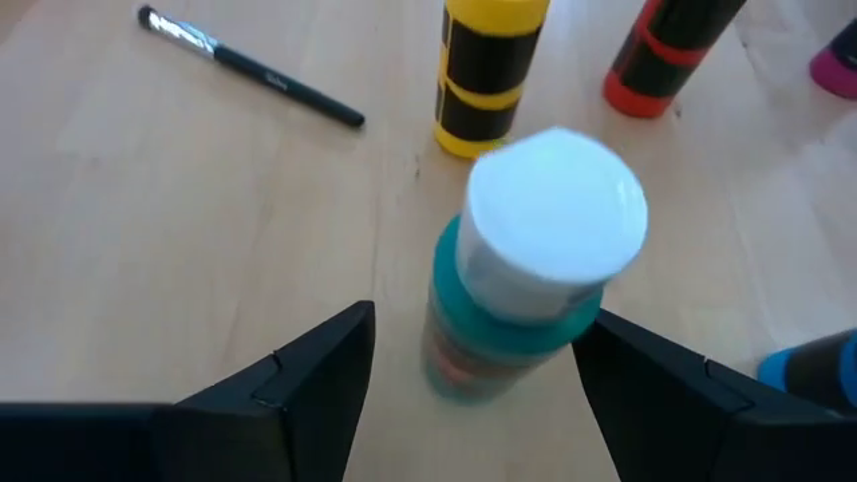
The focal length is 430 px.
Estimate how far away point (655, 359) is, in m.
0.07
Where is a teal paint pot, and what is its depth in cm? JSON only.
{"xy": [516, 315], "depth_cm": 6.5}
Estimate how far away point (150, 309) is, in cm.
15.1
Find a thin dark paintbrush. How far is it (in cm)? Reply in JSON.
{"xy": [252, 66], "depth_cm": 20.0}
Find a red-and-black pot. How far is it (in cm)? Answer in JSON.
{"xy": [664, 60], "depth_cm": 18.0}
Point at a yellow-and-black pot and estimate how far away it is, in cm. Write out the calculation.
Location: (485, 74)
Endpoints: (437, 73), (524, 81)
Span in the image = sqrt((524 - 437)^2 + (81 - 73)^2) = 87 px
Real span: about 3.2 cm
Distance = focal length * real span / span in the image = 430 * 3.2 / 87 = 15.8 cm
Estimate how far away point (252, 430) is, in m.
0.05
